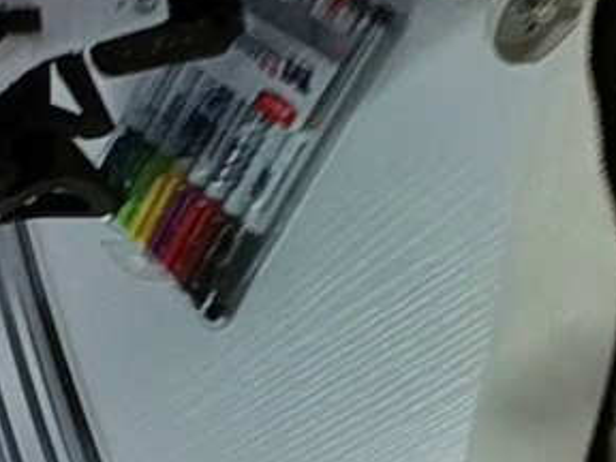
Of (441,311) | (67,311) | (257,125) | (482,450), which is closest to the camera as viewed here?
(482,450)

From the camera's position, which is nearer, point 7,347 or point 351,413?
point 351,413

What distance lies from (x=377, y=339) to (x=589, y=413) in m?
0.126

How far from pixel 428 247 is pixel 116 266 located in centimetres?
16.0

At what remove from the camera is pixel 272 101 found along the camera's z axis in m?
0.295

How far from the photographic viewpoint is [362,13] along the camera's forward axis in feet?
0.920

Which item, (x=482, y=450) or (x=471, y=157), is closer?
(x=482, y=450)

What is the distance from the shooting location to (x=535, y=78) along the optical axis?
24.2cm

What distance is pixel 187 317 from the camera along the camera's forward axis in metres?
0.314

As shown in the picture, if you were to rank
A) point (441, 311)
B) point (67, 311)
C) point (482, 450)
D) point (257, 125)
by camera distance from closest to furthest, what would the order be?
point (482, 450), point (441, 311), point (257, 125), point (67, 311)

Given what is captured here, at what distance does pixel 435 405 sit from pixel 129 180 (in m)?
0.171

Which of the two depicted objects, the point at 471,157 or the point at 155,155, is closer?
the point at 471,157

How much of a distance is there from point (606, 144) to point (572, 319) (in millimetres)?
37

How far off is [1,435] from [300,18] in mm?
262

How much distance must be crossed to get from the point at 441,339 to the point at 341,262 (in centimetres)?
5.0

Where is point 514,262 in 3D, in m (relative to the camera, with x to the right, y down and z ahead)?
(0.046, 0.007, 0.160)

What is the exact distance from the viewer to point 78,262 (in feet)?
1.184

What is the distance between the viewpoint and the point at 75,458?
1.094 feet

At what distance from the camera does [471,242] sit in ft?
0.810

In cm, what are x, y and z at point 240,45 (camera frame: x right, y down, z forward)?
(-2.9, -7.9, 30.8)

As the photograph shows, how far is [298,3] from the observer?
296 mm

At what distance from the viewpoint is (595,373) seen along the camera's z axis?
141 mm

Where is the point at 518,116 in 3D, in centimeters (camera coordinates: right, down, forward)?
(7.2, -4.0, 24.4)
